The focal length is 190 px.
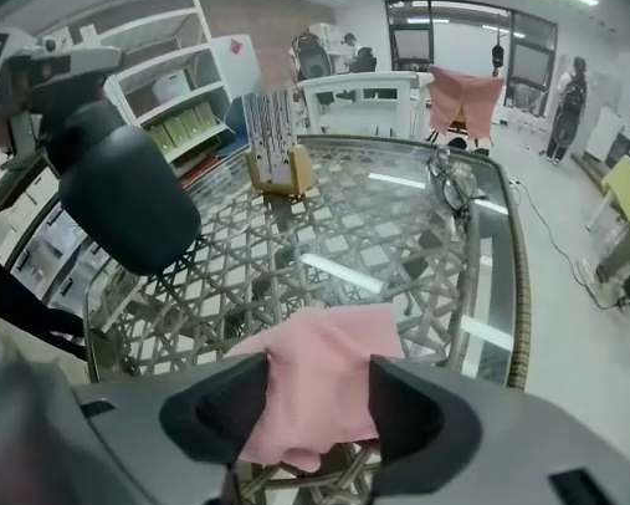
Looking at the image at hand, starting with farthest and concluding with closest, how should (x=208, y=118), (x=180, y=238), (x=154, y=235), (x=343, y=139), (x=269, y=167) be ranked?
(x=208, y=118)
(x=343, y=139)
(x=269, y=167)
(x=180, y=238)
(x=154, y=235)

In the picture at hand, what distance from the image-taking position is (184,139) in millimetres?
1555

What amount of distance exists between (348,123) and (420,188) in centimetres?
87.1

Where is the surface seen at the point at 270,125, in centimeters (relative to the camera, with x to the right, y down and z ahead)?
(-5.8, -16.8, 22.0)

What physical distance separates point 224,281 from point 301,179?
6.23 inches

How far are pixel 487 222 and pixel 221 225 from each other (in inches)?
13.64

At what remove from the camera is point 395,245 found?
0.175m

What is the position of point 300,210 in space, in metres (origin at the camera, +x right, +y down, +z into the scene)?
(-0.019, -0.055, 0.243)

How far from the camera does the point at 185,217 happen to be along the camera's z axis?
0.220m

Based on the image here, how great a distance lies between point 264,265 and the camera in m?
0.191

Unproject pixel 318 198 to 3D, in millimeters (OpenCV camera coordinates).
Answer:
(5, -74, 255)

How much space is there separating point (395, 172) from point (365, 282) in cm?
20.6

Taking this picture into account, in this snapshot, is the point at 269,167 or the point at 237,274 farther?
the point at 269,167

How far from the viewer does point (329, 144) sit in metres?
0.391

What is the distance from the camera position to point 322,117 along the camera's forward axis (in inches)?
37.06

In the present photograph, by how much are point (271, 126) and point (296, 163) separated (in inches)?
2.54

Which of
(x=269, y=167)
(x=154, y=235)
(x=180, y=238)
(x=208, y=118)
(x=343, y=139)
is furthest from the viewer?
(x=208, y=118)

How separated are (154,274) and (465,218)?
15.76 inches

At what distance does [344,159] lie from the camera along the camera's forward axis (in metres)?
0.325

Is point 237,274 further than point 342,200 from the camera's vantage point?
No

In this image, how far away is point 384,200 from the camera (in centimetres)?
22.5

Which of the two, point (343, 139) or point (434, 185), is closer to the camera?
point (434, 185)

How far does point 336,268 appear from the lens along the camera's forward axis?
0.563 feet
